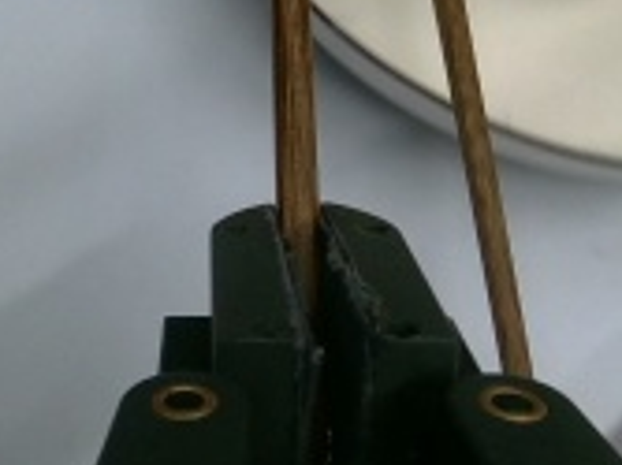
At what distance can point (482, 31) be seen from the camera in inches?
8.50

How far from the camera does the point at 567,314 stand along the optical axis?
0.190m

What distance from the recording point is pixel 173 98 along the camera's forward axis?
193 mm

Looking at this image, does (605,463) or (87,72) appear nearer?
(605,463)

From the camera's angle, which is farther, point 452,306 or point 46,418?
point 452,306

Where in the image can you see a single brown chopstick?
[292, 57]

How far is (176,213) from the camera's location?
17.9 cm

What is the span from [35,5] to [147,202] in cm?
6.2

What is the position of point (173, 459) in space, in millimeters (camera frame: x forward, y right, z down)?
(63, -11, 18)

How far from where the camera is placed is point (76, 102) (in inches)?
7.34

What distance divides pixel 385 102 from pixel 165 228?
6.6cm

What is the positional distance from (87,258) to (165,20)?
69 mm

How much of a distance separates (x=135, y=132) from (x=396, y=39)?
0.071m

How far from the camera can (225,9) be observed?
20.8 cm

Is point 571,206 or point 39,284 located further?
point 571,206

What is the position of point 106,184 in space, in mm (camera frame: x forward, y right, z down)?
(179, -47, -11)

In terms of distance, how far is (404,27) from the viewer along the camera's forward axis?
0.211 meters

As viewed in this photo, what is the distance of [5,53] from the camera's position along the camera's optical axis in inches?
7.42
